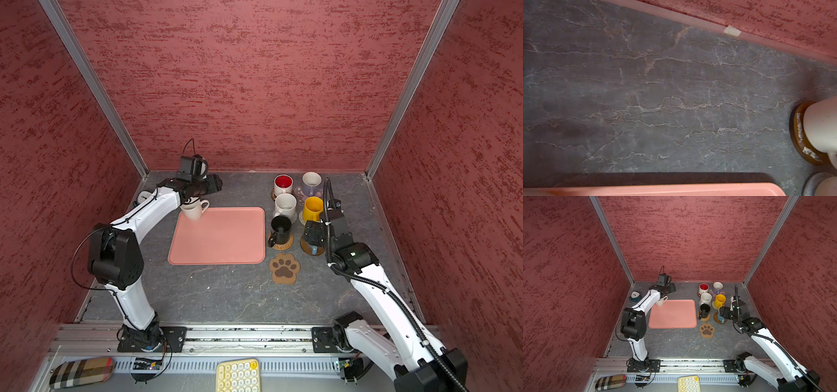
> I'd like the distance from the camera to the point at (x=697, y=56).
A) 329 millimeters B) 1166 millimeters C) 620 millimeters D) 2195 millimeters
A) 329 millimeters
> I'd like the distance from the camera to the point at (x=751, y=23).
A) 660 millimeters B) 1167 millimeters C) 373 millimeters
C) 373 millimeters
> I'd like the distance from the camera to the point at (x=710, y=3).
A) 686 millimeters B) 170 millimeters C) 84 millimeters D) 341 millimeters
D) 341 millimeters
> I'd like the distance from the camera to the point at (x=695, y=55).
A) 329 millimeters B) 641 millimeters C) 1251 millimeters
A) 329 millimeters
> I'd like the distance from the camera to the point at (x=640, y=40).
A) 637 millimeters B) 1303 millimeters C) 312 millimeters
C) 312 millimeters
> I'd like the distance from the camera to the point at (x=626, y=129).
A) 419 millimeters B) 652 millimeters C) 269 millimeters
C) 269 millimeters
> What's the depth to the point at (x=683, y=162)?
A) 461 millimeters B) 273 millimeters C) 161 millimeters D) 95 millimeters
B) 273 millimeters
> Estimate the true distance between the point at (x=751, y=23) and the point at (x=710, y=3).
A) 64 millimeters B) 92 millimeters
B) 92 millimeters
